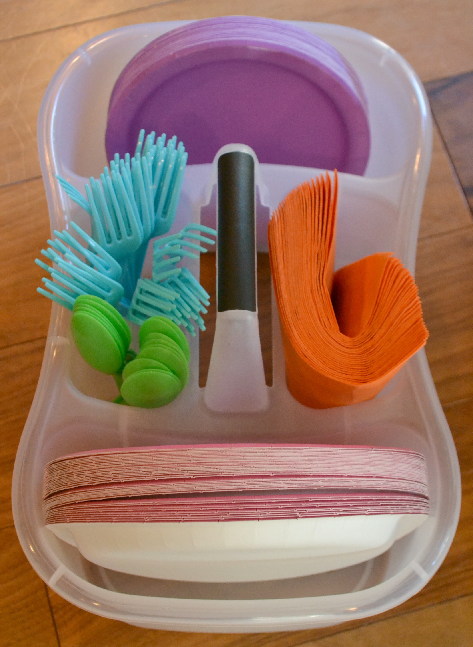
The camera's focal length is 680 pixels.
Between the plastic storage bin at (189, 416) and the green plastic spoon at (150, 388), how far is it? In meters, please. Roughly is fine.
About 0.04 m
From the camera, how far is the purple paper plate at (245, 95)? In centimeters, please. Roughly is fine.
About 48 cm
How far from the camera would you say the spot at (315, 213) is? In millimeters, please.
About 395 mm
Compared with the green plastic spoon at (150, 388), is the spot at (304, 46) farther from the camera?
Yes
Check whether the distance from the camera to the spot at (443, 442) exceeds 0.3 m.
Yes
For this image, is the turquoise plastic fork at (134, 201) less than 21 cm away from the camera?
No
